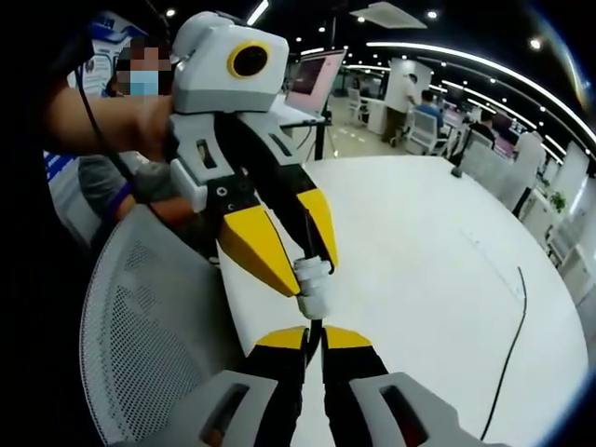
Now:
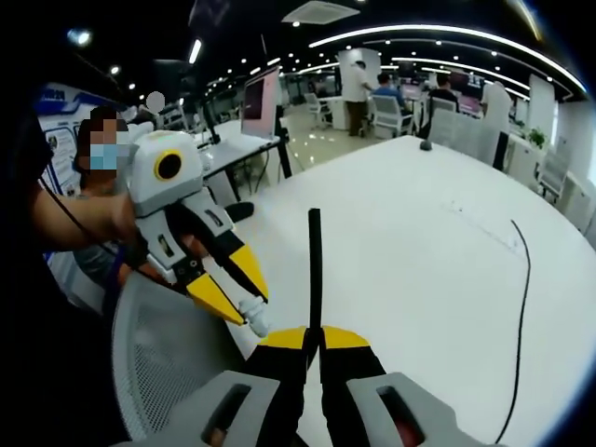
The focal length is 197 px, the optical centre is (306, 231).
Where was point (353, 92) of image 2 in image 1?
[396, 101]
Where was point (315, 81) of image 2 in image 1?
[360, 79]
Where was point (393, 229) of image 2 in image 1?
[413, 240]
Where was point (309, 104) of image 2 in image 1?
[350, 100]
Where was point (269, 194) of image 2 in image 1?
hidden
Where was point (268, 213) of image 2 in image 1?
hidden
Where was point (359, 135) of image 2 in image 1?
[391, 143]
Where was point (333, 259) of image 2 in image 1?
[352, 251]
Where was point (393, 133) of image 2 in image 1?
[423, 151]
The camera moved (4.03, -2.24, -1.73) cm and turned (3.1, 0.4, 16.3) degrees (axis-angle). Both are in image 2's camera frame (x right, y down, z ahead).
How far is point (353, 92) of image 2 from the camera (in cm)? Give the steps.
In image 1: (396, 101)
Lens distortion: too large to triangulate
Estimated depth: about 271.9 cm
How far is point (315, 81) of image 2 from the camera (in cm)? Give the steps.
In image 1: (360, 79)
Lens distortion: too large to triangulate
Estimated depth: about 447.7 cm
